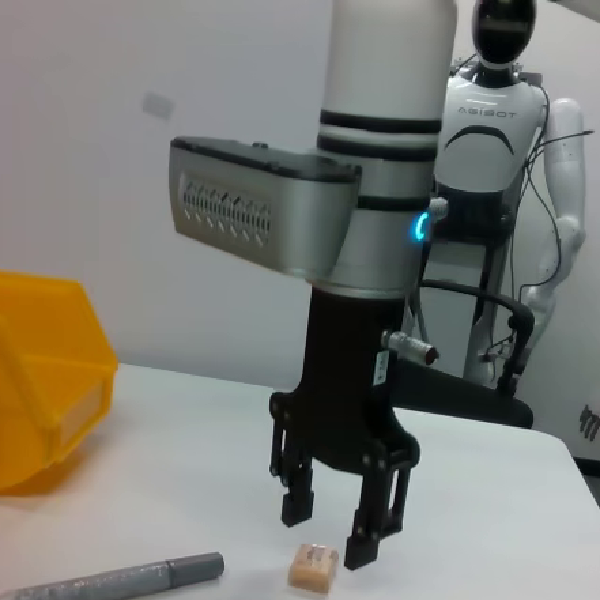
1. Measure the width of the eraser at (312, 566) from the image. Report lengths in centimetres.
2.5
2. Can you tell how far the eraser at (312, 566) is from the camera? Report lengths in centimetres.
45.6
